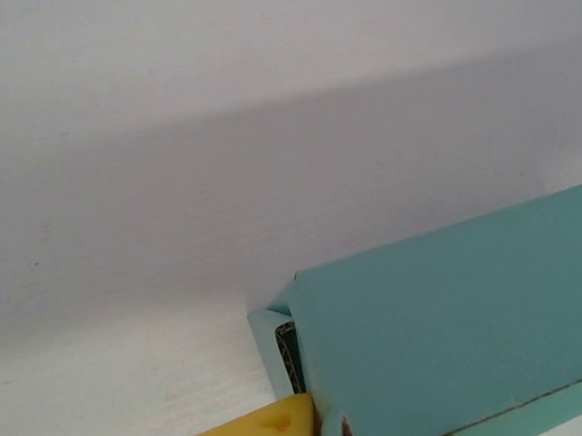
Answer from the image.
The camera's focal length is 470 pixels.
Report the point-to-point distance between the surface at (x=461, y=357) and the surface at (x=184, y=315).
~13.0 cm

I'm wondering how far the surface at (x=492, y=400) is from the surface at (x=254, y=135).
~14.9 cm

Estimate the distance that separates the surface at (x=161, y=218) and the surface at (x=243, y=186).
~3.5 cm

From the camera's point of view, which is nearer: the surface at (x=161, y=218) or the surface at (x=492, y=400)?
the surface at (x=492, y=400)

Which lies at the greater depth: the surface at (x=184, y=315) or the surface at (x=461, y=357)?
the surface at (x=184, y=315)

